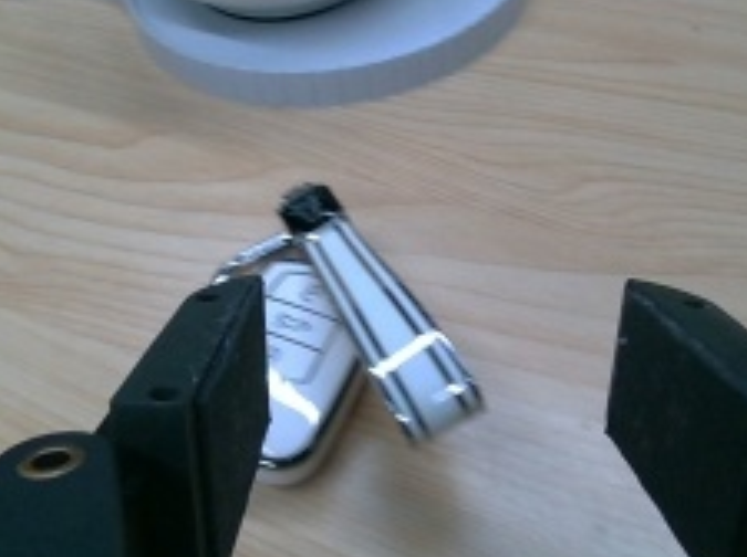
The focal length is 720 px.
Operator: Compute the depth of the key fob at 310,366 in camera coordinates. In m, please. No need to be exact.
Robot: 0.18 meters
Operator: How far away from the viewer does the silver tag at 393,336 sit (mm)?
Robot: 151 millimeters
